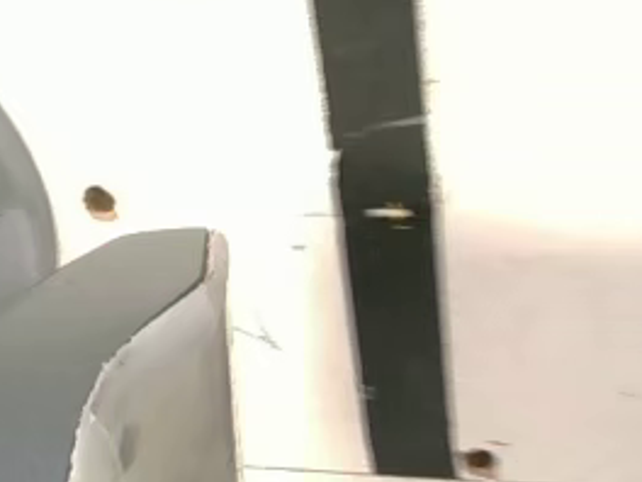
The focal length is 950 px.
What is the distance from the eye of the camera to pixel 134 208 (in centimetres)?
20.6

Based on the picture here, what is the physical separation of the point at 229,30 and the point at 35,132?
0.165 ft

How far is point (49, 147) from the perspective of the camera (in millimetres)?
204

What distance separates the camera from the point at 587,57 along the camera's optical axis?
17.5 cm

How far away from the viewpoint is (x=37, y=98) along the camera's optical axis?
199 millimetres

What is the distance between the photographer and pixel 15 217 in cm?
20.1

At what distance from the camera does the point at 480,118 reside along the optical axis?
183mm

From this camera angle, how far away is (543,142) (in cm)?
18.3

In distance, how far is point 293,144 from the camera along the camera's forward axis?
0.633 ft

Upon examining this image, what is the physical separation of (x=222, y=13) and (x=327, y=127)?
0.030 m

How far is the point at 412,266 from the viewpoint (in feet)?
0.657

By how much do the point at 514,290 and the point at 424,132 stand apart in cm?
3.8

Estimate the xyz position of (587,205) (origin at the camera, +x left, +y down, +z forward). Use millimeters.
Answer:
(-50, -6, 187)

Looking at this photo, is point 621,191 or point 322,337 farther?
point 322,337

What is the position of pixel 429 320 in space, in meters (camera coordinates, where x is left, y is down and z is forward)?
(-0.023, 0.017, 0.205)

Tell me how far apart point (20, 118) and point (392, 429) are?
0.109 metres

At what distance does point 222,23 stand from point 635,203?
0.085 metres

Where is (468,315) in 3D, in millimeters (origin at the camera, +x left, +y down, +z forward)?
(-30, 16, 203)

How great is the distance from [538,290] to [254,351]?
64 mm
